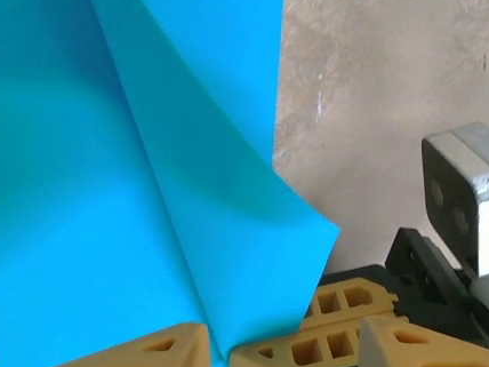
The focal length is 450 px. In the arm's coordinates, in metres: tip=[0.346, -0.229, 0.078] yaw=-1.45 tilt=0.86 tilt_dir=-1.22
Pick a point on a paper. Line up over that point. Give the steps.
Paper: at (127, 208)
Where the gripper would land: (132, 252)
Error right in the picture ~ -0.001 m
Error up in the picture ~ 0.013 m
Picture right, in the arm's axes = (cos(yaw), sin(yaw)) = (cos(-1.45), sin(-1.45)) = (0.121, -0.993)
Picture up, in the arm's axes = (-sin(yaw), cos(yaw)) = (0.993, 0.121)
Move = error right * picture right + error up * picture up = -0.001 * (0.121, -0.993) + 0.013 * (0.993, 0.121) = (0.013, 0.003) m
New position = tip + move = (0.346, -0.229) + (0.013, 0.003) = (0.359, -0.226) m
Length of the move = sqrt(0.013**2 + 0.003**2) = 0.013 m
Already lined up (within 0.02 m)? 0.013 < 0.02, so yes
